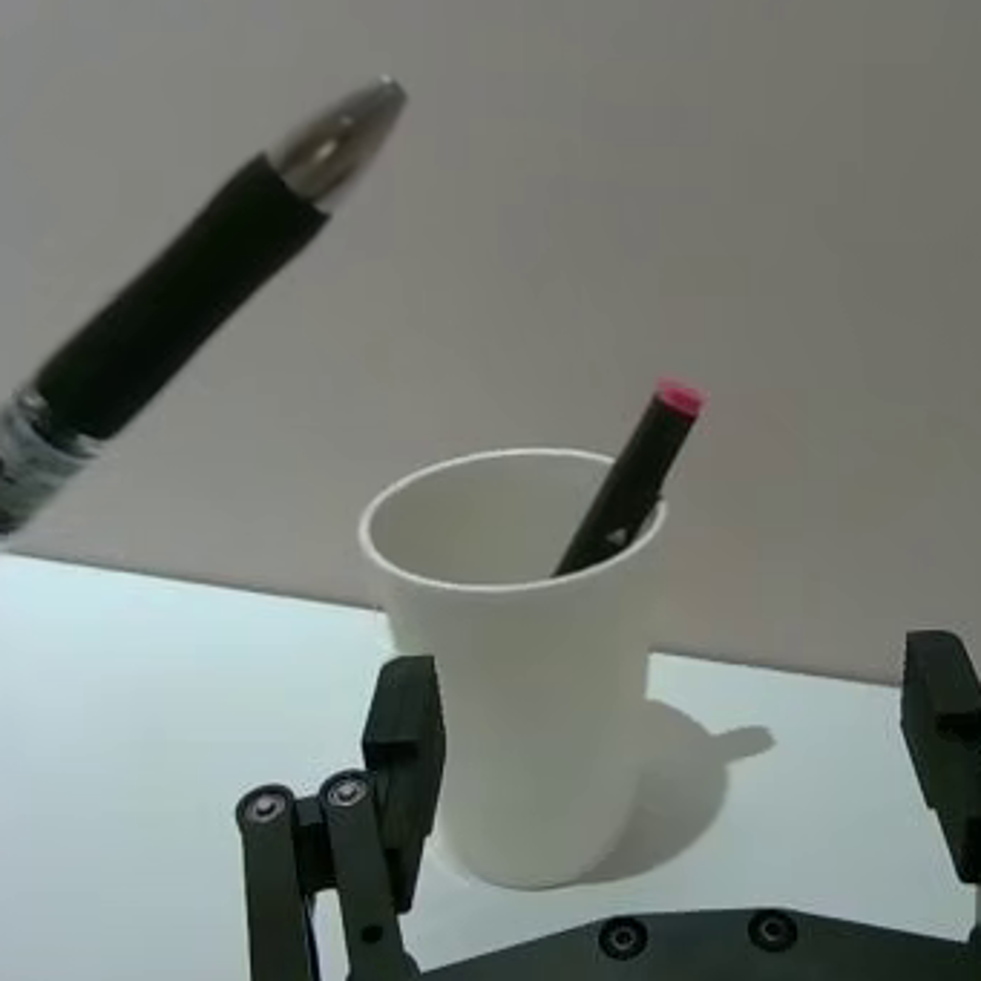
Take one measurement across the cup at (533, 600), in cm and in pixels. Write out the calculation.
Physical span ≈ 13.1 cm
Endpoints: (493, 453), (604, 858)
Apparent span = √((604 − 493)² + (858 − 453)²) = 420 px
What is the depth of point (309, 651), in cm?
46.0
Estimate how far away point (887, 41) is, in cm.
35.4
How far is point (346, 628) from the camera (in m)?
0.47
